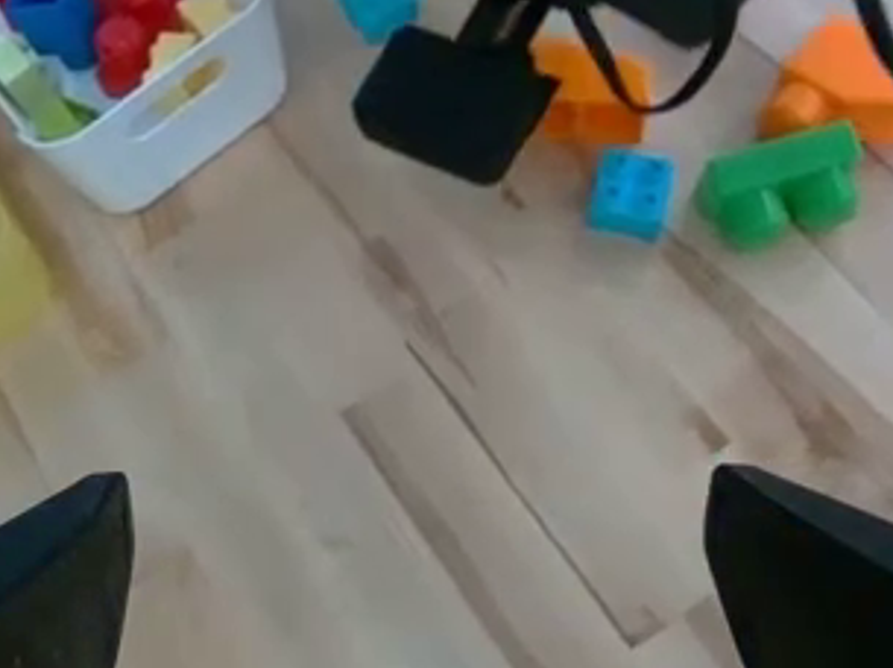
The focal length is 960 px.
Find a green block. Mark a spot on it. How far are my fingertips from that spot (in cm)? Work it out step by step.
Where the fingertips would meet: at (444, 521), depth ≈ 10.9 cm
Green block: at (777, 186), depth ≈ 41.4 cm
Forward = object depth - fingertip depth = 41.4 - 10.9 = 30.5 cm
Right of the fingertips ≈ 17.5 cm
Down from the fingertips ≈ -9.3 cm
Straight-line distance = sqrt(forward^2 + right^2 + down^2) = sqrt(30.5^2 + 17.5^2 + (-9.3)^2) = 36.4 cm
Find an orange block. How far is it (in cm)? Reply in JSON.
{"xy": [835, 77], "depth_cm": 42.1}
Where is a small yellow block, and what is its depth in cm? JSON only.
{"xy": [203, 4], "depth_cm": 49.0}
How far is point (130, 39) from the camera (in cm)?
48.2
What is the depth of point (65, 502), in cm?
9.6
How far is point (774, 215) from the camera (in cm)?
41.1
